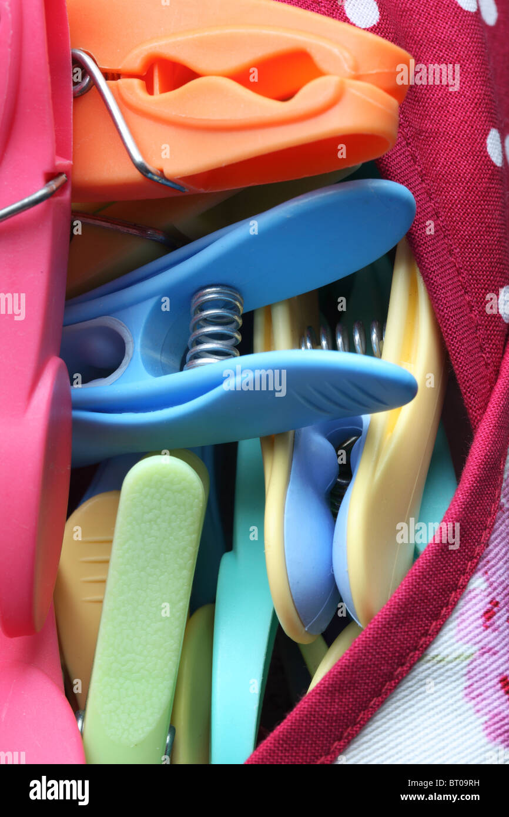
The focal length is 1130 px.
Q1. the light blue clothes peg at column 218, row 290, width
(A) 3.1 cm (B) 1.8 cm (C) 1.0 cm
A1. (A)

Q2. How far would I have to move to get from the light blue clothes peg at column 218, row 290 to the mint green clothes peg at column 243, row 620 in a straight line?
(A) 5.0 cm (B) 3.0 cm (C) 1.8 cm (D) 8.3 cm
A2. (A)

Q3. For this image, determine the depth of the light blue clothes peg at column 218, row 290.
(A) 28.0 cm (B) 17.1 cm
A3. (B)

